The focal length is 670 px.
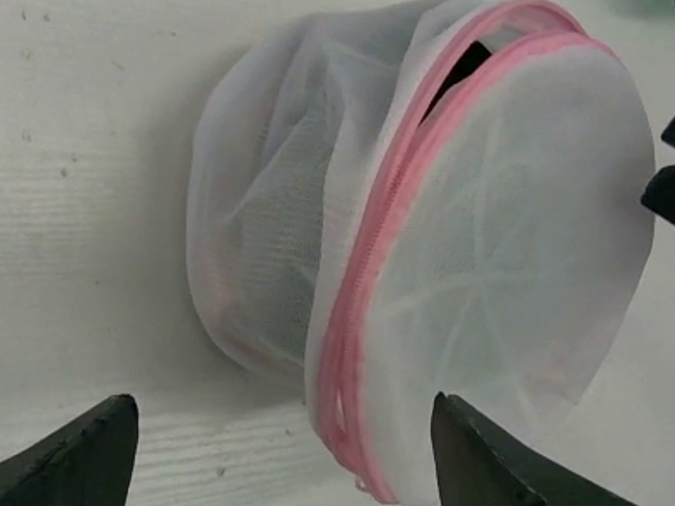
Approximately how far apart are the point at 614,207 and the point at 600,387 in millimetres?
252

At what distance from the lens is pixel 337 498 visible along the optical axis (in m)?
0.315

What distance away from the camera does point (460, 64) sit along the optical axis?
0.189 m

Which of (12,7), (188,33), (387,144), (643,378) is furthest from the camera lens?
(643,378)

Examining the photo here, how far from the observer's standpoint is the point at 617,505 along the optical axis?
0.281 feet

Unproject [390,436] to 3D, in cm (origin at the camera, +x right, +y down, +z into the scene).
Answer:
(1.5, 5.3, 19.0)

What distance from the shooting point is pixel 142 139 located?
27.3 cm

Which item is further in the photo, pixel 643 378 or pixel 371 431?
pixel 643 378

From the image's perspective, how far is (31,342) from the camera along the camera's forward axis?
9.54 inches

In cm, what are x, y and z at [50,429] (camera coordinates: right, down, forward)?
(-10.8, 6.6, 24.4)

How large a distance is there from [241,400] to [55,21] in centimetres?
17.0

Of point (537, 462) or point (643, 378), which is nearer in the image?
point (537, 462)

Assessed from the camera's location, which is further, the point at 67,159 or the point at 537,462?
the point at 67,159

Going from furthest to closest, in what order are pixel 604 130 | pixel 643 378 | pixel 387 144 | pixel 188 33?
pixel 643 378 > pixel 188 33 > pixel 604 130 > pixel 387 144

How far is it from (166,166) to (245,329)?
80mm

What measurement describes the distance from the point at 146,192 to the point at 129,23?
6.9 centimetres

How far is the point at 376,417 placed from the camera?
0.601 ft

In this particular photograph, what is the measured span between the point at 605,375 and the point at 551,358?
24.2 cm

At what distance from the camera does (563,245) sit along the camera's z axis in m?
0.219

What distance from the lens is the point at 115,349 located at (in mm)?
260

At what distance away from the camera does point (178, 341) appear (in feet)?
0.902

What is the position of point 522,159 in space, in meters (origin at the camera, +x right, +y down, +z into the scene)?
(0.054, -0.027, 0.196)

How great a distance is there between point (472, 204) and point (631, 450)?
0.353 metres
